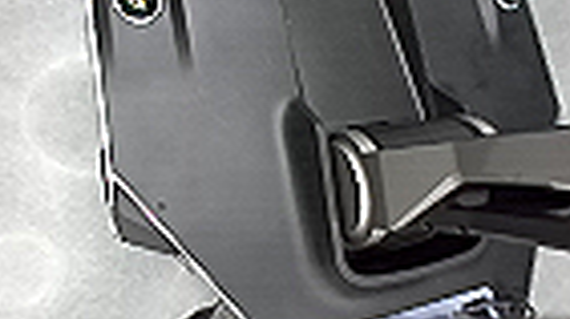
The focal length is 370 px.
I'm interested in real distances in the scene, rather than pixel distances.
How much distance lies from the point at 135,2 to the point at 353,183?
304 millimetres

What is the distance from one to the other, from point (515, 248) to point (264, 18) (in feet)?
1.50

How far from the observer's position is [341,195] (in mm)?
383

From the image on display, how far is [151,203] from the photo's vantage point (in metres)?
0.38

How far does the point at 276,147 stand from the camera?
42.3 cm

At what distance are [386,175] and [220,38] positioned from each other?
25.1cm

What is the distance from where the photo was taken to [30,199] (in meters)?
0.64

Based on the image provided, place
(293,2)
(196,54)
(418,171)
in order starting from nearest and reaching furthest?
(418,171), (196,54), (293,2)

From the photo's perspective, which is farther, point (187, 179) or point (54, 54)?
point (54, 54)

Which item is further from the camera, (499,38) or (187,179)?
(499,38)

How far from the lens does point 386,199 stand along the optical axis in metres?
0.34

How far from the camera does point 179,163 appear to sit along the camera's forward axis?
1.307ft

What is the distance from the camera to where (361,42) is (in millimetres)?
536

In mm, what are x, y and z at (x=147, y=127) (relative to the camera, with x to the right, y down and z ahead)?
(-150, -35, 397)

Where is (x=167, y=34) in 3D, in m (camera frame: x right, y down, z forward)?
(-0.134, -0.144, 0.415)

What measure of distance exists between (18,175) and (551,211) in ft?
2.48

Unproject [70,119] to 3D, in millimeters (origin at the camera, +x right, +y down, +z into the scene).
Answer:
(-390, -74, 655)

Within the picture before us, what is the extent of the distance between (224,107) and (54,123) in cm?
41.4

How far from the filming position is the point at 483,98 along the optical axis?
1.737 ft

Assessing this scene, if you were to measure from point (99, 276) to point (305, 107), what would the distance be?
51.4 centimetres

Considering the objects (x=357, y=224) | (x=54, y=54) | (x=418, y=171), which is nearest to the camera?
(x=418, y=171)

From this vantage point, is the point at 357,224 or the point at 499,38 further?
the point at 499,38

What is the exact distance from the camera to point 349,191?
1.222 feet
